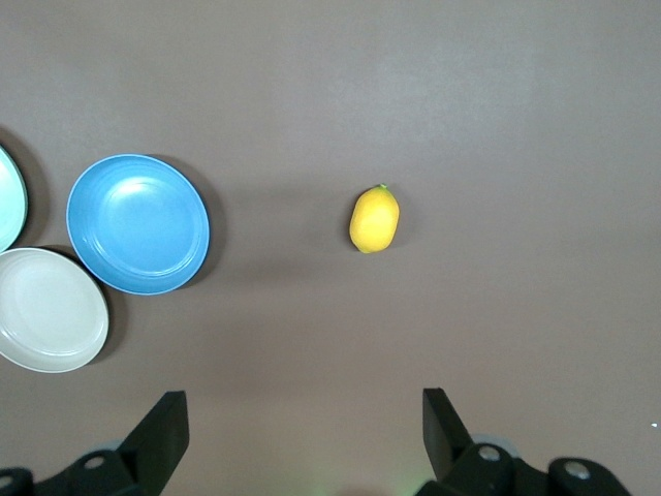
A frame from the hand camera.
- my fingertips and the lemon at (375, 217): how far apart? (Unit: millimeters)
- 350 mm
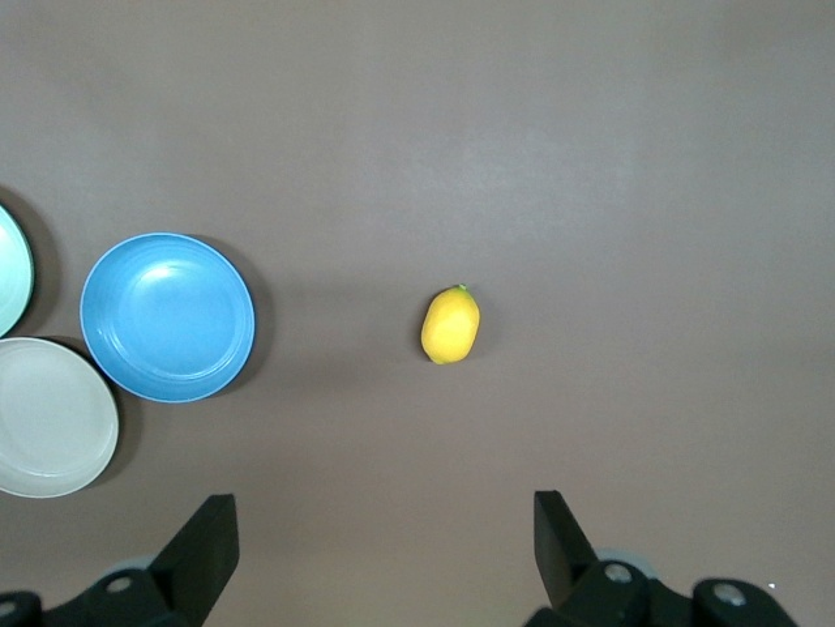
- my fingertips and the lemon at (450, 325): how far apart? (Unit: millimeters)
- 381 mm
